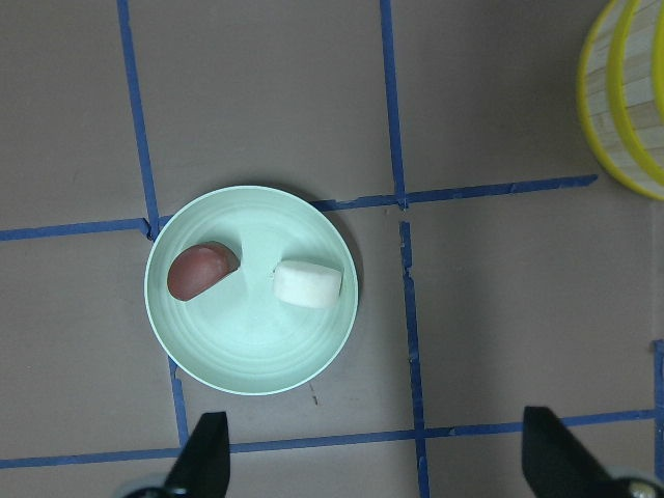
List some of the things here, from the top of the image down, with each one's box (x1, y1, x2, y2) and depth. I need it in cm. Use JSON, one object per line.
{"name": "yellow basket", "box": [577, 0, 664, 200], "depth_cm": 39.3}
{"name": "light green plate", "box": [144, 186, 358, 395], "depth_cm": 48.0}
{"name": "reddish brown toy food", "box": [167, 242, 240, 301], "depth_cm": 43.3}
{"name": "white toy food", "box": [273, 260, 342, 308], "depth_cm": 43.3}

